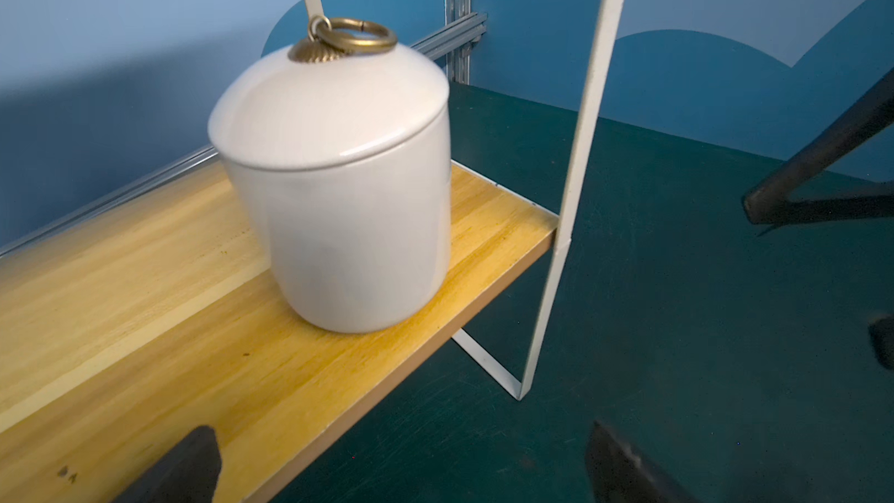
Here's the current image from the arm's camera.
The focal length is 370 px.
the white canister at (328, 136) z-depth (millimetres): 90
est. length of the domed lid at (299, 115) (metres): 0.069
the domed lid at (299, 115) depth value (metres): 0.093
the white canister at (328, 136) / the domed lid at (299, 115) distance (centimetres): 1.0
